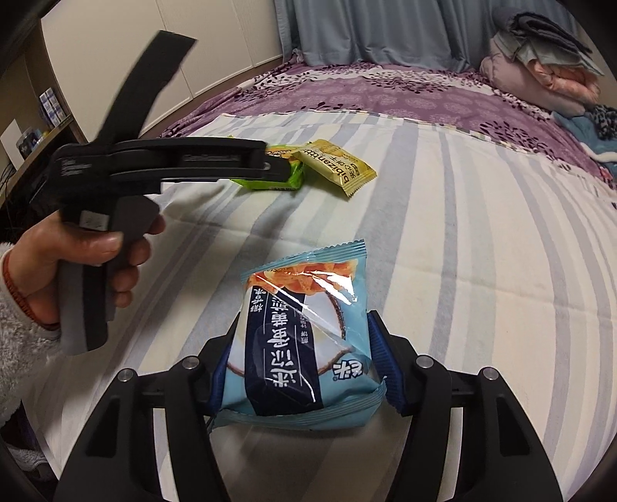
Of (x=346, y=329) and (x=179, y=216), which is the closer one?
(x=346, y=329)

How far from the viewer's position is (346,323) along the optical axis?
0.300ft

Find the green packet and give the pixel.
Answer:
(270, 184)

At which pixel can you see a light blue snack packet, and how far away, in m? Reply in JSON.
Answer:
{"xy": [301, 348], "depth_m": 0.081}

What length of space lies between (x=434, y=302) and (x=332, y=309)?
0.071 m

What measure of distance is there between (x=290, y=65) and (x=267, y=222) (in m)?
1.386

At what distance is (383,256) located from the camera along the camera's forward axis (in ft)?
0.498

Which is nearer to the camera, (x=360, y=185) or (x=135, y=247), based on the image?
(x=135, y=247)

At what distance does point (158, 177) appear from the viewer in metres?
0.092

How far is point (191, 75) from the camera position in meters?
0.644

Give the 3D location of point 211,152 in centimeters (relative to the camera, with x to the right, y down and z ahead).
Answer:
(-4.9, -5.2, 10.6)

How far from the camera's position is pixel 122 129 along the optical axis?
8.2 centimetres

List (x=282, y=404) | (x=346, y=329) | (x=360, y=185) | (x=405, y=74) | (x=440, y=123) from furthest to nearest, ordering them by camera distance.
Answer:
(x=405, y=74)
(x=440, y=123)
(x=360, y=185)
(x=346, y=329)
(x=282, y=404)

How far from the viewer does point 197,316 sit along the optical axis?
0.151m

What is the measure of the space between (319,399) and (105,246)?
0.132 meters

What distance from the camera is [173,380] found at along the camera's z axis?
6.1cm

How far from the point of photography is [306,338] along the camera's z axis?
8.4 centimetres

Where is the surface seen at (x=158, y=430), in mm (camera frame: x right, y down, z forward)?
(-97, 114, 99)

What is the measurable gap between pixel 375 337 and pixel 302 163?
17.0 centimetres
